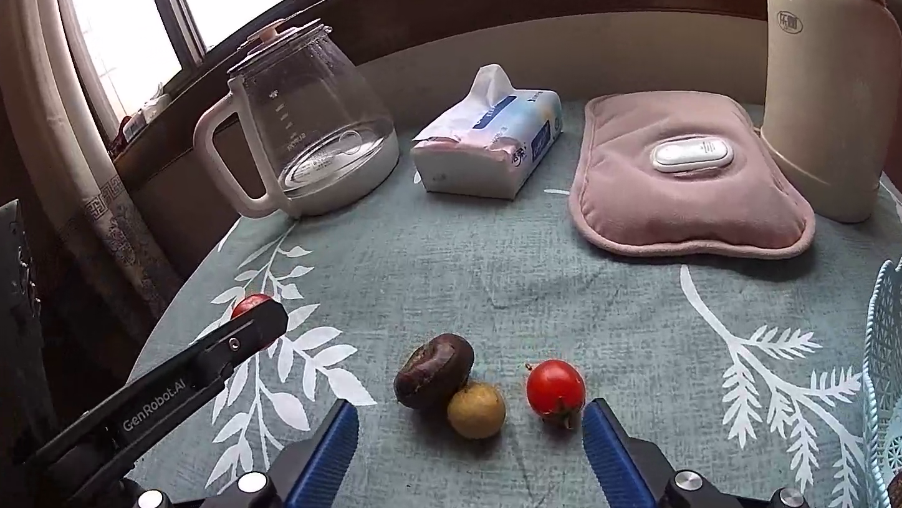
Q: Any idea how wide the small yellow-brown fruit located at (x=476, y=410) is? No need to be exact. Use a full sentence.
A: In reality, the small yellow-brown fruit located at (x=476, y=410) is 26 millimetres wide.
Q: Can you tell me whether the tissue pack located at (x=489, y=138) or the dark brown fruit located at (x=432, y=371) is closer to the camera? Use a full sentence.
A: Comparing how far the tissue pack located at (x=489, y=138) and the dark brown fruit located at (x=432, y=371) are from the camera, the nearer is the dark brown fruit.
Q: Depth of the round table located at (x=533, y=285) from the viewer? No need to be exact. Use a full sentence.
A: The distance between the camera and the round table located at (x=533, y=285) comes out to 219 millimetres.
